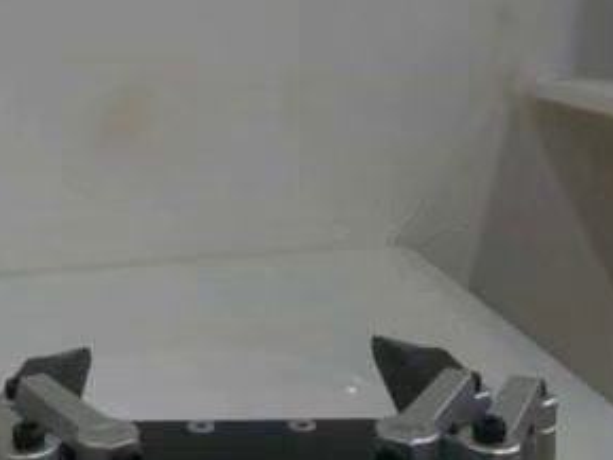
**Question:** Give me the range from the camera to the plate seen at (219, 388). (in mm) A rough figure will do.
**Answer:** 438 mm.

**Question:** depth check: the spot at (18, 210) vs the spot at (597, 422), which is farther
**Answer:** The spot at (18, 210).

**Question:** What is the distance between the camera and the spot at (306, 230)? (in mm) A rough figure will do.
**Answer:** 710 mm.

**Question:** Is the spot at (293, 24) at a shallower depth than the spot at (187, 382)? Return a boolean.
**Answer:** False

**Question:** Depth reading at the spot at (535, 297)? (in mm) A rough figure will do.
**Answer:** 817 mm.

**Question:** How far away from the viewer does the spot at (73, 213) sit? (in mm) A rough figure will do.
**Answer:** 634 mm.

